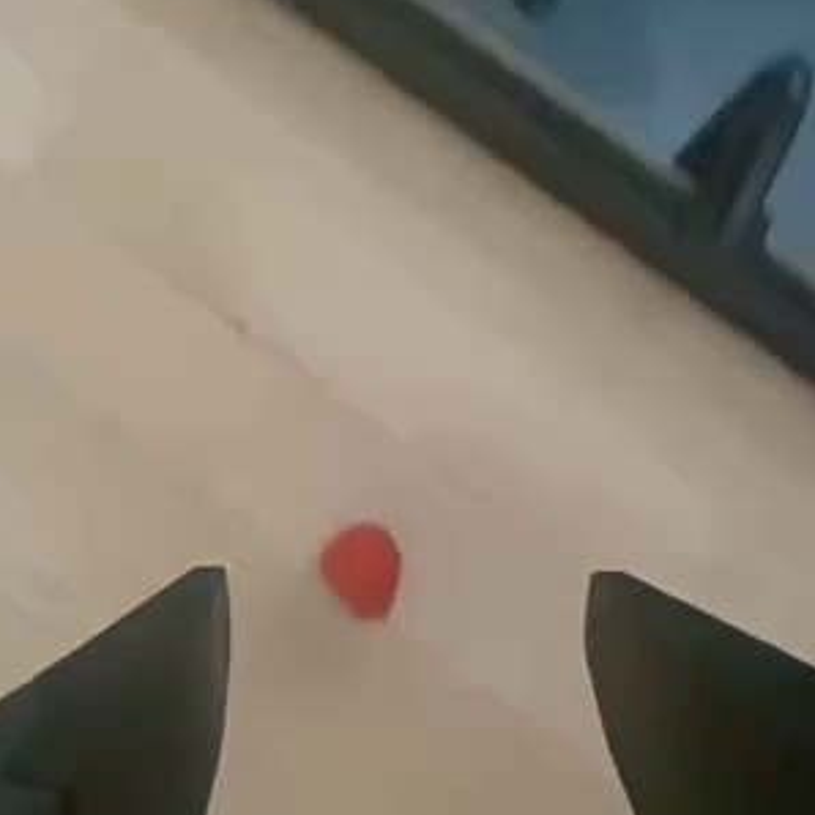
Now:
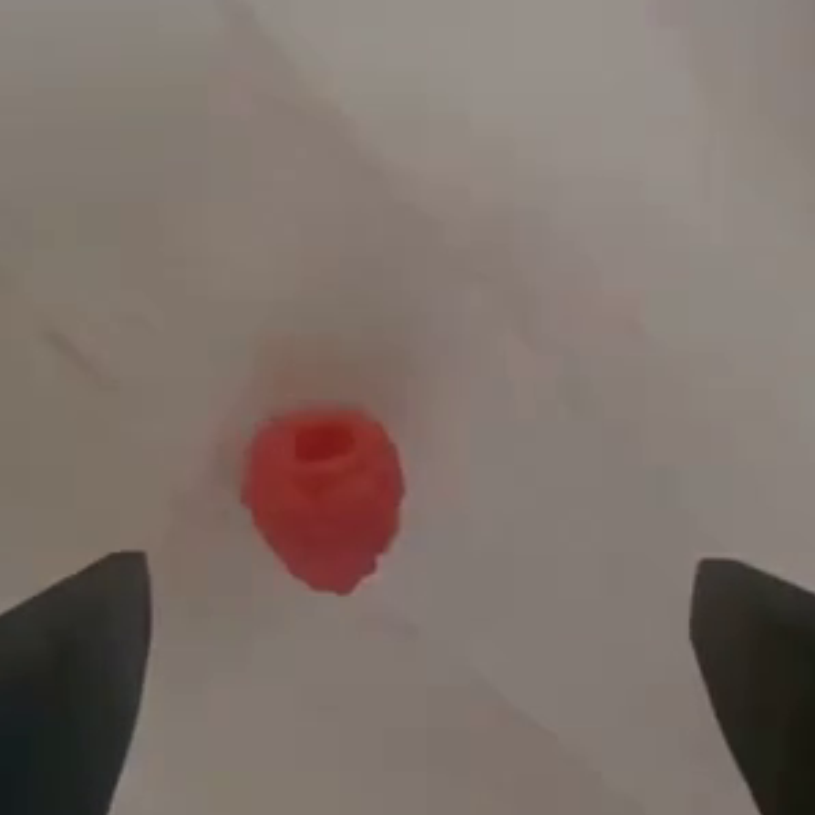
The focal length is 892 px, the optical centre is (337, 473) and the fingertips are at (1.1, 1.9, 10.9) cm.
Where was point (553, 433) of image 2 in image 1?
[492, 532]
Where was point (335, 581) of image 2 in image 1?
[369, 611]
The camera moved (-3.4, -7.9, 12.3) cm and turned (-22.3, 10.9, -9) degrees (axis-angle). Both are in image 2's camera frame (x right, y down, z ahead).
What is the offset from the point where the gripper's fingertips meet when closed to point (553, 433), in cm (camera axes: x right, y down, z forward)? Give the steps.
Same point in image 1: (492, 532)
Lens distortion: small
Corrected for the turn = (492, 532) rotated by (22.3, -10.9, 9) degrees = (339, 188)
Parallax in y = 188 - 433 = -245 px
Pixels from centre = 188 - 473 = -285 px
Depth = (focal length × move down - pixels from centre × move ahead) / parallax = (892 × (-7.9) - (-285) × 12.3) / (-245) = (-7046.8 - (-3505.5)) / (-245) = -3541.3 / (-245) = 14.5 cm
Right of the camera = (x - centre x) × depth / focal length = (553 - 337) × 14.5 / 892 = 3.5 cm
Down from the camera = (y - centre y) × depth / focal length = (433 - 473) × 14.5 / 892 = -0.7 cm
Offset = (right, down, depth) - fingertips = (3.5, -0.7, 14.5) - (1.1, 1.9, 10.9) = (2.4, -2.6, 3.6) cm
Is that point where the fingertips would close? no
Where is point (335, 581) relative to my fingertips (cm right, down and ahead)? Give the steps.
Same point in image 1: (369, 611)
Lens distortion: small
Corrected for the turn = (369, 611) rotated by (22.3, -10.9, 9) degrees = (201, 248)
Parallax in y = 248 - 581 = -333 px
Pixels from centre = 248 - 473 = -225 px
Depth = (focal length × move down - pixels from centre × move ahead) / parallax = (892 × (-7.9) - (-225) × 12.3) / (-333) = (-7046.8 - (-2767.5)) / (-333) = -4279.3 / (-333) = 12.9 cm
Right of the camera = (x - centre x) × depth / focal length = (335 - 337) × 12.9 / 892 = 0.0 cm
Down from the camera = (y - centre y) × depth / focal length = (581 - 473) × 12.9 / 892 = 1.6 cm
Offset = (right, down, depth) - fingertips = (0.0, 1.6, 12.9) - (1.1, 1.9, 10.9) = (-1.1, -0.3, 2.0) cm
Is that point where the fingertips would close? no
